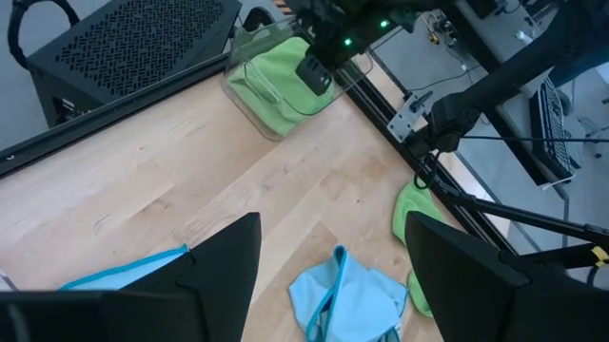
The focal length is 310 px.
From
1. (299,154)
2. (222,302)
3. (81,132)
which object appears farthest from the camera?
(299,154)

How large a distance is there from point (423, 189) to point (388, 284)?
0.881 ft

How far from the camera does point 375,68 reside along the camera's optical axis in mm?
788

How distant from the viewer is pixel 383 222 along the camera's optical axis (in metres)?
0.59

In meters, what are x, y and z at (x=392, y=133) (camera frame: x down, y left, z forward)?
(-0.091, -0.192, 0.692)

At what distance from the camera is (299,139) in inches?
22.31

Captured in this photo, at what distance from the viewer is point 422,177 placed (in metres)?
0.70

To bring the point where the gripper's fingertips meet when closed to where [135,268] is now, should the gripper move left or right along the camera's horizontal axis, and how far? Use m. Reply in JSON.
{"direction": "left", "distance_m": 0.208}

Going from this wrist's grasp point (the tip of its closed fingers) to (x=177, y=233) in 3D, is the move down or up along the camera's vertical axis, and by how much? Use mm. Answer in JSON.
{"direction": "down", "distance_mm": 58}

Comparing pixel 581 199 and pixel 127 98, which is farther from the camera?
pixel 581 199

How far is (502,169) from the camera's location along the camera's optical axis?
282.7cm

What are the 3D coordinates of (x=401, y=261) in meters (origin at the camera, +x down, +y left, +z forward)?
(0.165, -0.176, 0.574)

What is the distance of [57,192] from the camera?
13.55 inches

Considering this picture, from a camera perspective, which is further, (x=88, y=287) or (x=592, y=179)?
(x=592, y=179)

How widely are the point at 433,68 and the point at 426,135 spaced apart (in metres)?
2.48

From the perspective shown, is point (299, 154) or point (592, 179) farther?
point (592, 179)

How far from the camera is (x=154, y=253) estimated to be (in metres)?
0.37

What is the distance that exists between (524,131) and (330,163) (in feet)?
2.60

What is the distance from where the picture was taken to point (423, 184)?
0.69 metres

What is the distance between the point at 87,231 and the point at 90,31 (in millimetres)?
614

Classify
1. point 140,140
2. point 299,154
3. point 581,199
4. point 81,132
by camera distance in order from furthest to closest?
point 581,199
point 299,154
point 140,140
point 81,132

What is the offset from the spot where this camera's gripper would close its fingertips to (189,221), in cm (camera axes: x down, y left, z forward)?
(4.5, 16.6, 29.9)

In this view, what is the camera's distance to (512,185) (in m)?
2.81

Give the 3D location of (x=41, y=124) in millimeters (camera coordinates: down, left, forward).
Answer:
(-174, 946, 1085)

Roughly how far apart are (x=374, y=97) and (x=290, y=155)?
0.30m

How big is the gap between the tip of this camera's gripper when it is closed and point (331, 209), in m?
0.43

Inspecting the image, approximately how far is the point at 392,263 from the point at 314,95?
0.33 meters
